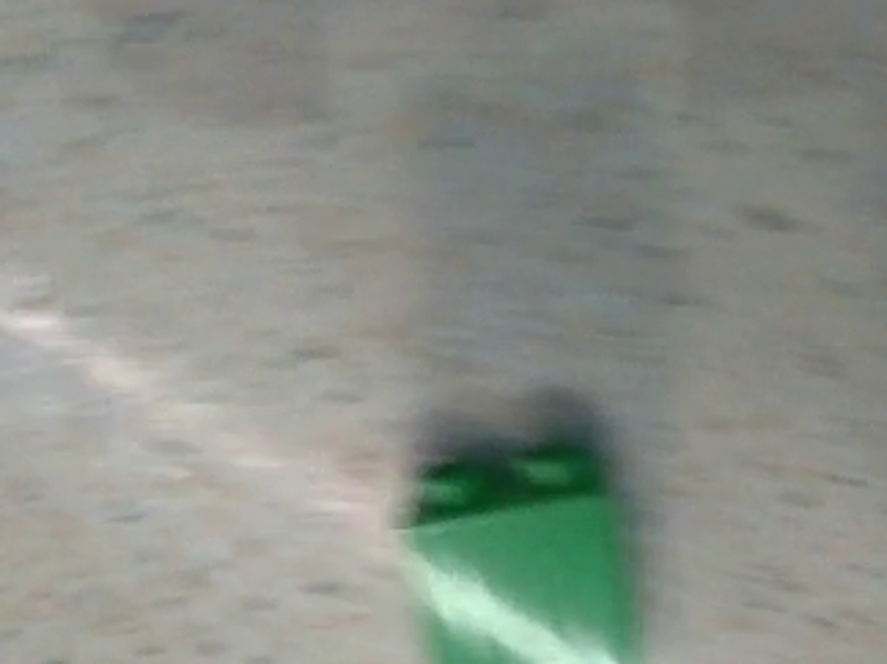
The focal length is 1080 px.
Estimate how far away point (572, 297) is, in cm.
16.2
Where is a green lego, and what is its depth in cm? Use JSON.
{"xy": [525, 594], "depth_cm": 15.9}
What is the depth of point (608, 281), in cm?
16.1
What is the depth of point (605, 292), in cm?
16.1
